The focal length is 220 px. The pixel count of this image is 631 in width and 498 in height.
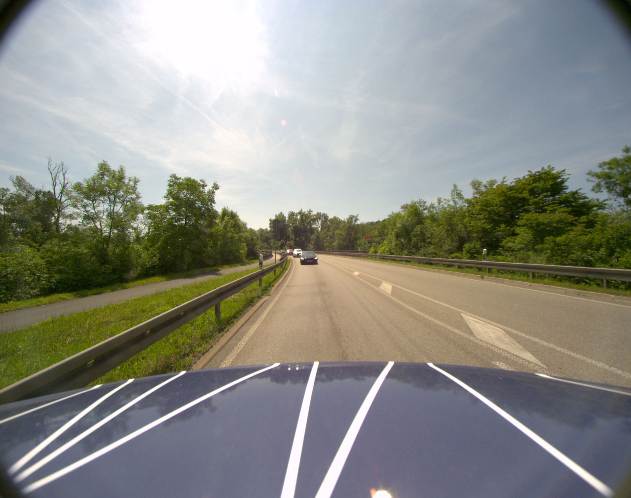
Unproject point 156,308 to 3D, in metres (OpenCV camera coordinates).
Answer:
(-4.40, 1.58, 6.08)

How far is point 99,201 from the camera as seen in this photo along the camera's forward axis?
10994mm

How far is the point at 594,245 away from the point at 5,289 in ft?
70.6

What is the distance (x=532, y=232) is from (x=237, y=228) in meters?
22.2

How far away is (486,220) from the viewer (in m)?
17.5

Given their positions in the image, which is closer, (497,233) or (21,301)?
(21,301)

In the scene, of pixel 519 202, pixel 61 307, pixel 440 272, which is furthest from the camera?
pixel 519 202

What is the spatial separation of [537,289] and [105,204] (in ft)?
61.6

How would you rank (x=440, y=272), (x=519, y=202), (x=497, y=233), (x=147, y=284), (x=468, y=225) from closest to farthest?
(x=147, y=284)
(x=440, y=272)
(x=519, y=202)
(x=497, y=233)
(x=468, y=225)

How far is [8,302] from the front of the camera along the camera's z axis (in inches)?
292

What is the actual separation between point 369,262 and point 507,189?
12738mm

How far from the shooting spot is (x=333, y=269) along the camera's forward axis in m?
17.5

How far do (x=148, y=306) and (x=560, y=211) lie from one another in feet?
61.0

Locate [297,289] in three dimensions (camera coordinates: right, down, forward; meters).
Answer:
(-0.81, 1.63, 9.61)

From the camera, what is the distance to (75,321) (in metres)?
5.63

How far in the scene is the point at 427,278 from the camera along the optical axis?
445 inches

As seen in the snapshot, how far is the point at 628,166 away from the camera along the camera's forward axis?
74.9ft

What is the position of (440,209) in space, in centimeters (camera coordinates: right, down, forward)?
(1285, -434, 2294)

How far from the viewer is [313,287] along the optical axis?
984cm

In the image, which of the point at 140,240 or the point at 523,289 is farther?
the point at 140,240

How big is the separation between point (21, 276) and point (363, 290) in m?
12.7

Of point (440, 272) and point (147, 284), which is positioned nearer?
point (147, 284)

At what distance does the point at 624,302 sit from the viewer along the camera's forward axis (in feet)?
18.1
